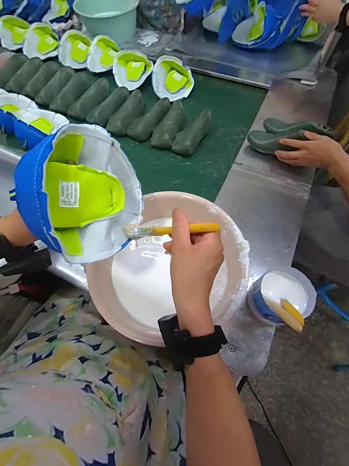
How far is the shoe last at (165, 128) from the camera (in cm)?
79.7
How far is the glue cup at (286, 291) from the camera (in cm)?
45.0
